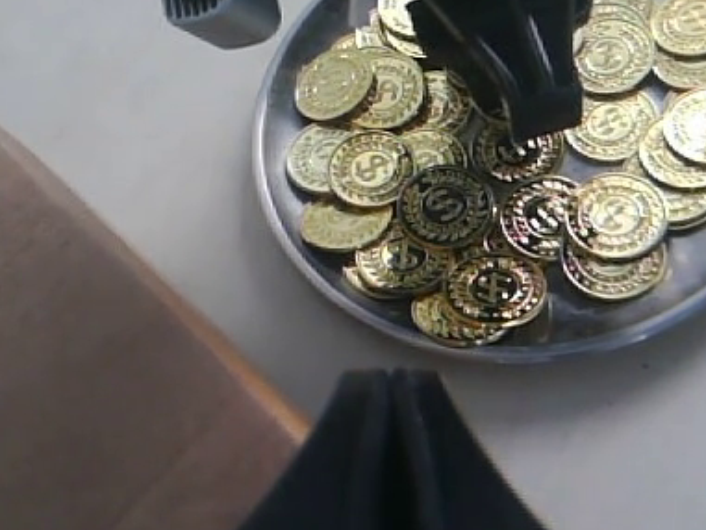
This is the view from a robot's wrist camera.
Prompt: Figure out whether the surface at (556, 403) or the surface at (171, 123) is nearer the camera.
Response: the surface at (556, 403)

Prompt: I want to know how far the surface at (288, 434) is from the camera. I need it in mm.
Response: 195mm

Prompt: Tell me the distance from the viewpoint to the surface at (688, 136). I need it in mm.
Response: 309mm

